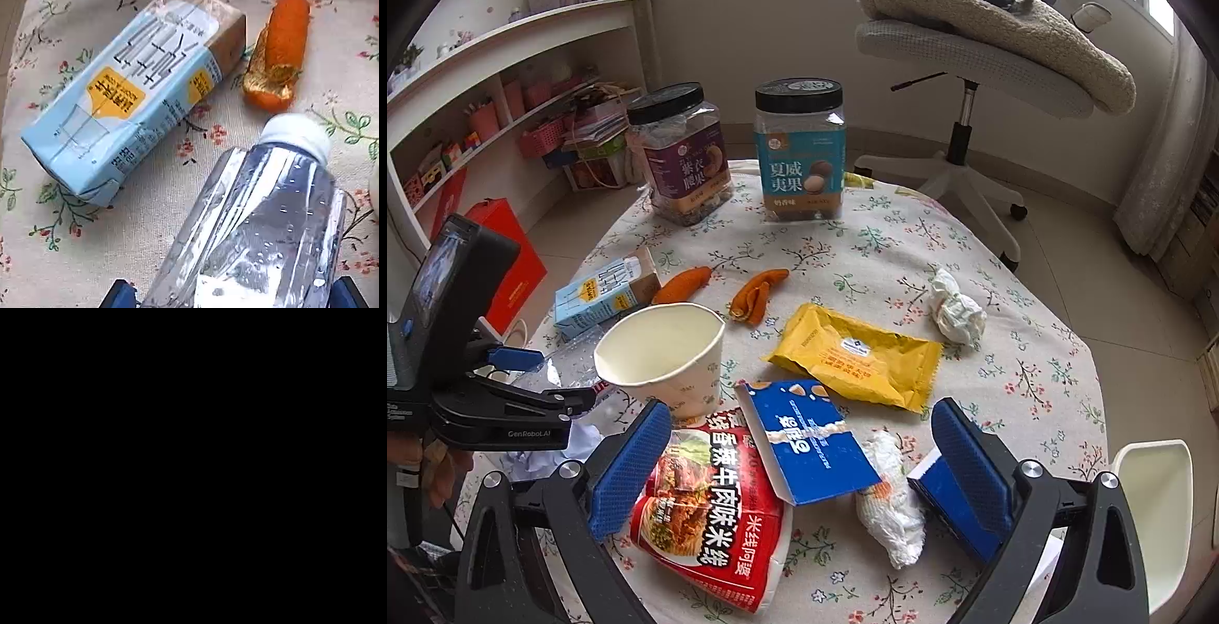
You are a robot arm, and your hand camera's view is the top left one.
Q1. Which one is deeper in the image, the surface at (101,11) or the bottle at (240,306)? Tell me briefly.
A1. The surface at (101,11), I'd say.

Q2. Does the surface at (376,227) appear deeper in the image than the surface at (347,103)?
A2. no

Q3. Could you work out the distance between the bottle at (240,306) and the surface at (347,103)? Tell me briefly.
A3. Just about 125 millimeters.

